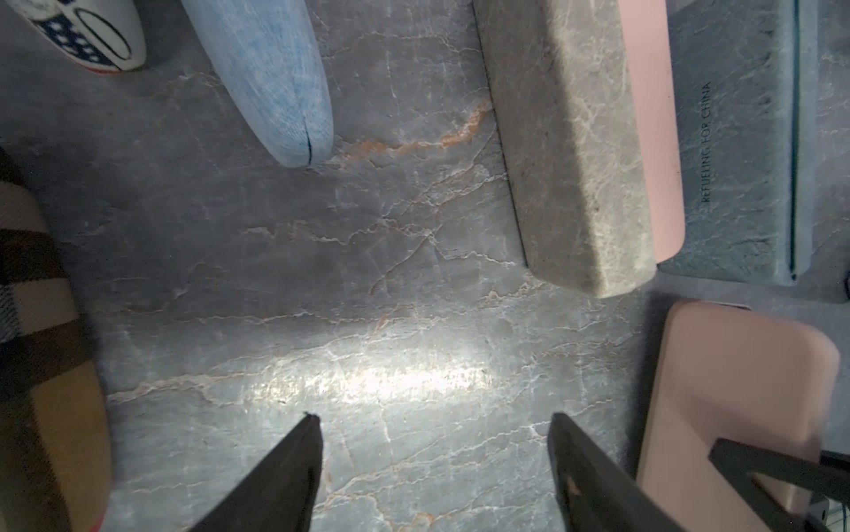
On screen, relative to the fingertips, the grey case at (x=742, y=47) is higher.
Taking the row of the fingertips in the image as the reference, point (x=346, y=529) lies below it.
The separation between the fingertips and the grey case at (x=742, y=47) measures 24.7 cm.
